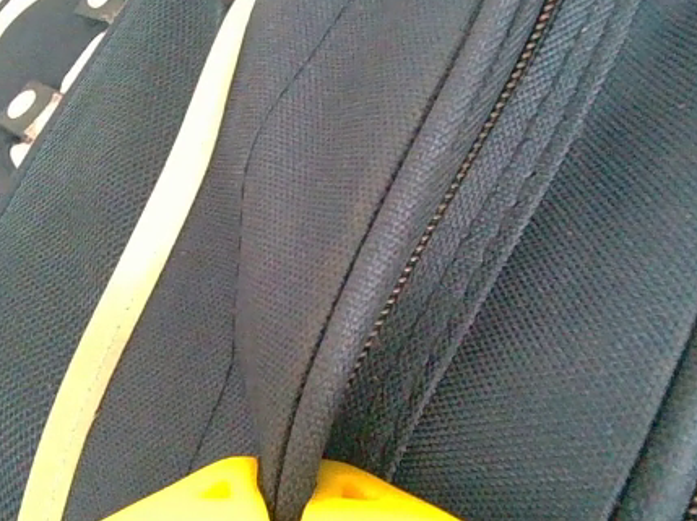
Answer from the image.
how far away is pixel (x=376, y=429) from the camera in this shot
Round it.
It's 9 cm away.

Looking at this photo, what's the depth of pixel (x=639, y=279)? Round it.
The depth is 9 cm.

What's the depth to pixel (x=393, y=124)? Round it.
Somewhere near 9 cm.

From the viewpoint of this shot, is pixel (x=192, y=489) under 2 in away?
no

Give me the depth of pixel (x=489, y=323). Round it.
9 cm or so.

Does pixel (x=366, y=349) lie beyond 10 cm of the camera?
no

